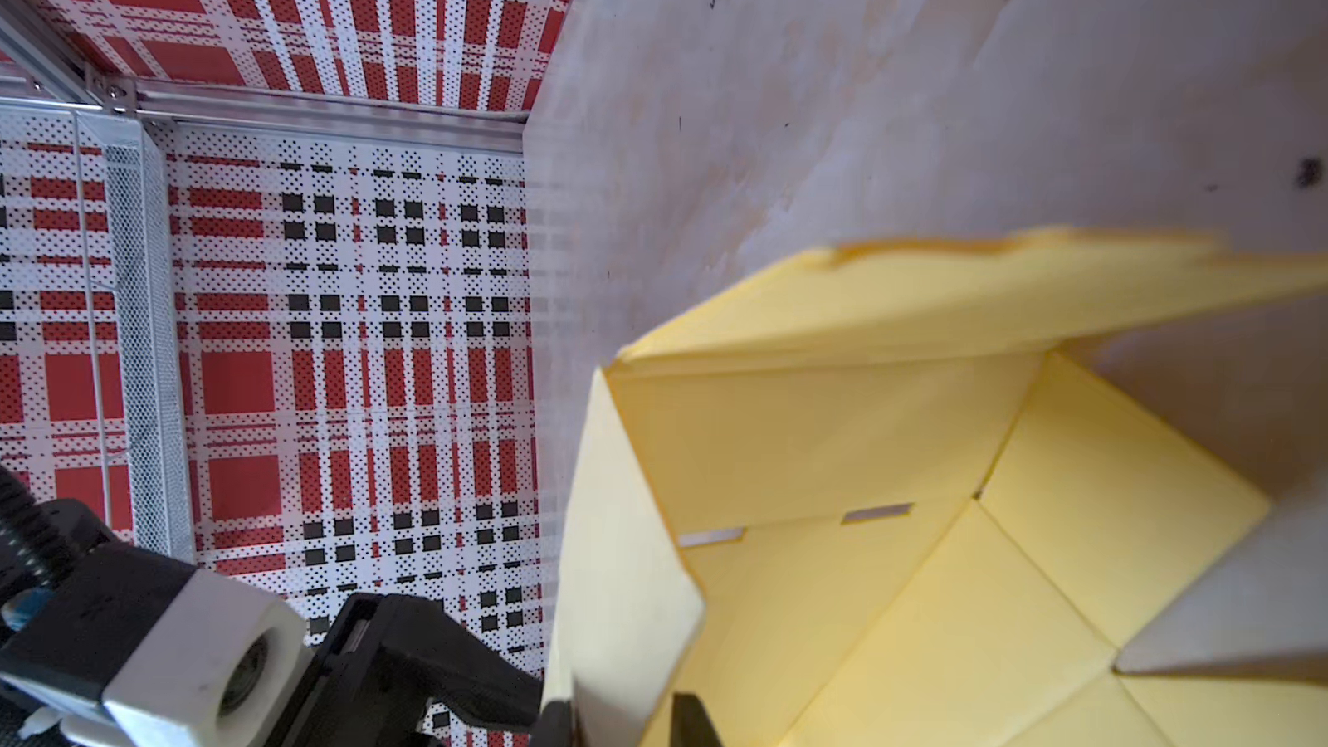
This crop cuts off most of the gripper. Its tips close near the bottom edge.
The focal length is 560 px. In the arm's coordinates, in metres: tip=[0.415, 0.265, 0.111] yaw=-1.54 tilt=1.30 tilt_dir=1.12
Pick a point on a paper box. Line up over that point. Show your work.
Paper box: at (959, 579)
Spot straight below the gripper: (1018, 658)
Error right in the picture ~ -0.014 m
Error up in the picture ~ 0.013 m
Picture right, in the arm's axes = (cos(yaw), sin(yaw)) = (cos(-1.54), sin(-1.54)) = (0.031, -1.000)
Picture up, in the arm's axes = (-sin(yaw), cos(yaw)) = (1.000, 0.031)
Move = error right * picture right + error up * picture up = -0.014 * (0.031, -1.000) + 0.013 * (1.000, 0.031) = (0.013, 0.014) m
Goal = tip + move = (0.415, 0.265) + (0.013, 0.014) = (0.428, 0.279) m
Distance to move = sqrt(0.013**2 + 0.014**2) = 0.019 m
Lined up before the move (within 0.02 m)? 0.019 < 0.02, so yes
